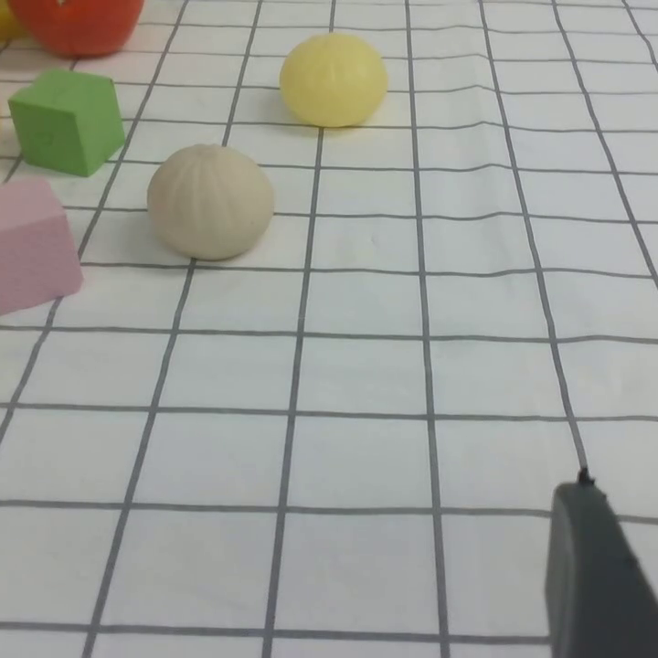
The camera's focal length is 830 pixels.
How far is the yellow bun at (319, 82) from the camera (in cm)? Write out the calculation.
Real span ≈ 5.3 cm
Edge pixels: (281, 89), (385, 71)
Span in the image = √((385 - 281)² + (89 - 71)²) = 106 px
Distance = focal length × real span / span in the image = 830 × 5.3 / 106 = 41.5 cm
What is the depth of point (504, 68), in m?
0.485
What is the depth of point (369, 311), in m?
0.328
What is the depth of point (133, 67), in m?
0.480
